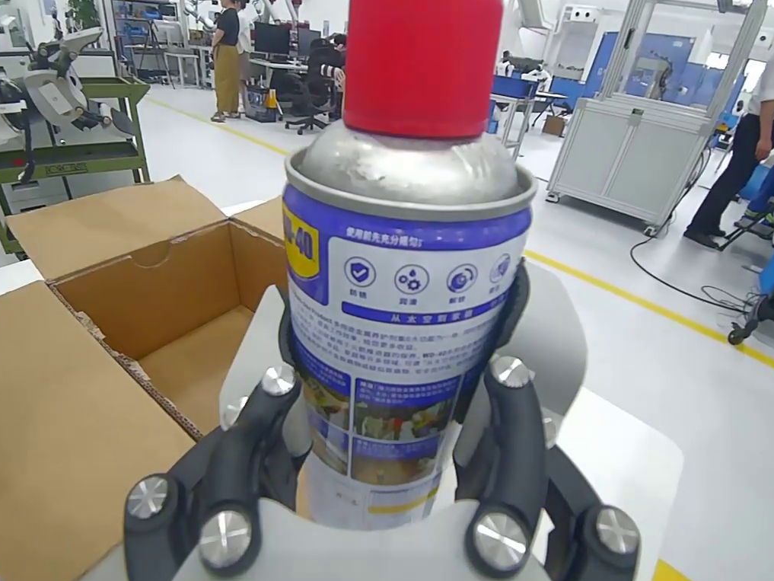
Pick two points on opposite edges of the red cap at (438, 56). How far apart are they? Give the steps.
Physical size ≈ 3.1 cm
Opposite edges: (347, 50), (494, 60)
Size in pixels = √((494 − 347)² + (60 − 50)²) = 147 px
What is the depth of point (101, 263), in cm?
40.4
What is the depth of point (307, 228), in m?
0.080
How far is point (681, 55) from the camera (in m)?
2.524
